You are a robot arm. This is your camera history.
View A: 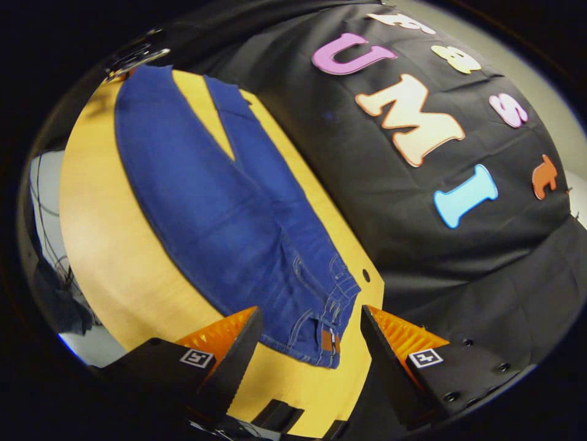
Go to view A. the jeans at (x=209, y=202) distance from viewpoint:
27.5 centimetres
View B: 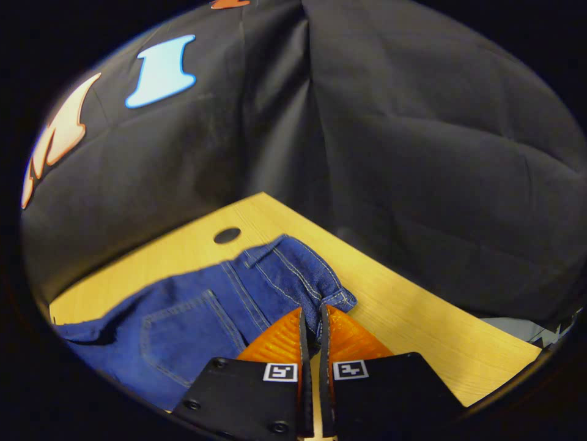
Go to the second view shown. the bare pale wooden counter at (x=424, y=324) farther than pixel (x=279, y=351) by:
6.2 centimetres
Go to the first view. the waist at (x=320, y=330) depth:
28.4 centimetres
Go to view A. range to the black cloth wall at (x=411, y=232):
64.4 centimetres
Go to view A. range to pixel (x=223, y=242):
26.2 centimetres
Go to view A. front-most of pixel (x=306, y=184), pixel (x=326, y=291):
pixel (x=326, y=291)
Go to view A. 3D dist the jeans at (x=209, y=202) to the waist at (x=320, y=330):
29.8 centimetres
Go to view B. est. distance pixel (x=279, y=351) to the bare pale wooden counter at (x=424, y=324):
15.9 centimetres
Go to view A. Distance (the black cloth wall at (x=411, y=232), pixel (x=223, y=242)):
66.7 centimetres
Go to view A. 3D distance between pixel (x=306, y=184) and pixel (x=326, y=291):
38.4 centimetres
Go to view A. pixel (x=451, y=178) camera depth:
52.0 centimetres
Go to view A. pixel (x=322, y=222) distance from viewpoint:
57.5 centimetres
